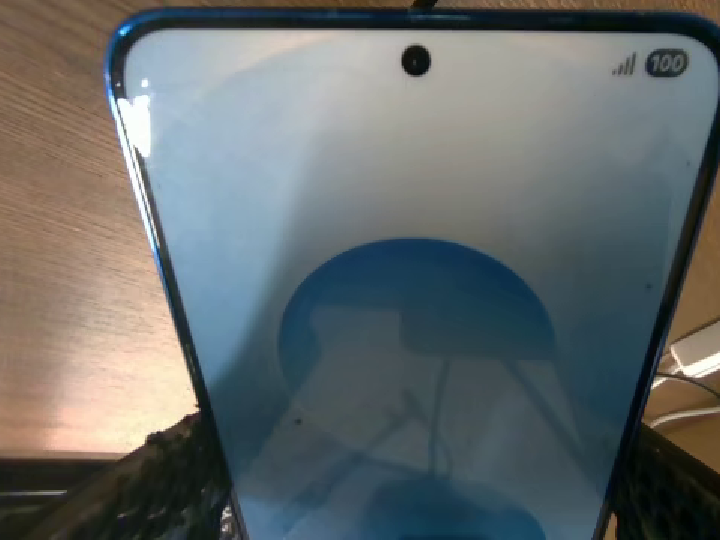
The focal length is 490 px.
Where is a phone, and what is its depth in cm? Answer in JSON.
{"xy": [428, 225], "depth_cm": 6.6}
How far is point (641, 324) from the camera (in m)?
0.073
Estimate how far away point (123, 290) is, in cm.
21.8
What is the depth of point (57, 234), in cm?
18.5
